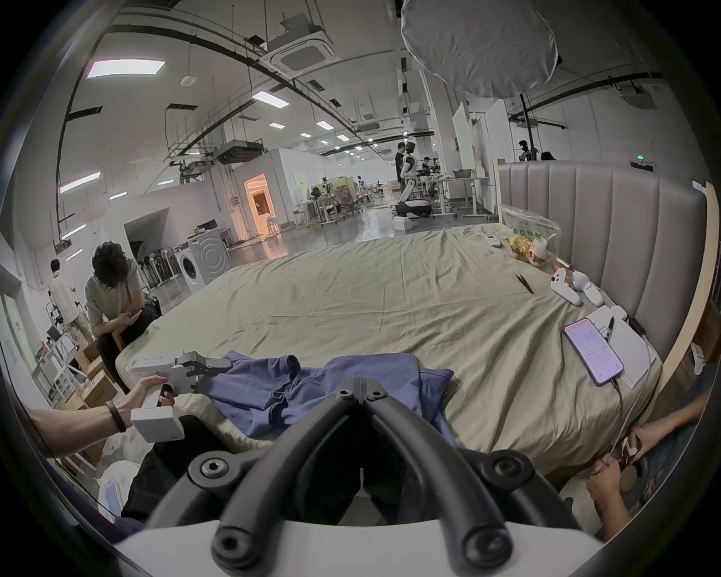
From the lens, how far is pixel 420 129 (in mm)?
5676

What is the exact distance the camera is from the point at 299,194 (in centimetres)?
677.0

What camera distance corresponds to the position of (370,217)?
17.064 feet

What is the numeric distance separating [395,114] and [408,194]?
4739 mm

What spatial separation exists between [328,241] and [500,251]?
11.449ft

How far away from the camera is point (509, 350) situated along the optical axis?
324 millimetres

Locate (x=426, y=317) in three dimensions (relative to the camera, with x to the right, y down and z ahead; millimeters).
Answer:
(151, 68, 477)

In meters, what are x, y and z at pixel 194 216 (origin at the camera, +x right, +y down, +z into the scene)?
(-5.710, -2.487, 5.587)

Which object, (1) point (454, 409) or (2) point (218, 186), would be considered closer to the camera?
(1) point (454, 409)

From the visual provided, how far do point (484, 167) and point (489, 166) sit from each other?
0.246m

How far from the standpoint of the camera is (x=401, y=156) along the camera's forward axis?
12.401ft

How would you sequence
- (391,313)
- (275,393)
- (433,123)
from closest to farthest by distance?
(275,393) → (391,313) → (433,123)

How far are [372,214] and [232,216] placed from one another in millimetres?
5101

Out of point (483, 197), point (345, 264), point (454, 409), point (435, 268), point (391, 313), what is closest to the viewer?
point (454, 409)

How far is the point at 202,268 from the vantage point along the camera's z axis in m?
2.315

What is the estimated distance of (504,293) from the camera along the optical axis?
47.8 centimetres

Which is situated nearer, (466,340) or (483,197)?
(466,340)

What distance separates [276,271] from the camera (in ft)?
3.495

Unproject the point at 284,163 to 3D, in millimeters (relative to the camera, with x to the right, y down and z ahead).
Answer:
(-2602, -4233, 6123)

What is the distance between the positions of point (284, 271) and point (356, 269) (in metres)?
0.413

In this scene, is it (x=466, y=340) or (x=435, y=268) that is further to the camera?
(x=435, y=268)

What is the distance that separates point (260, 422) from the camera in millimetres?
273

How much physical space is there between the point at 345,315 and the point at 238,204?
8283 mm
